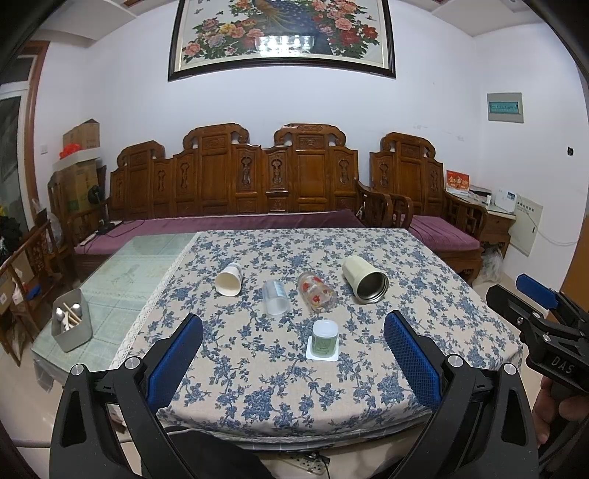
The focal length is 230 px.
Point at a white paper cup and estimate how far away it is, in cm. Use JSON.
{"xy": [228, 282], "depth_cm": 55.8}
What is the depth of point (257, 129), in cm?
148.0
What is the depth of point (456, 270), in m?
1.187
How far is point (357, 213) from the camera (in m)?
1.525
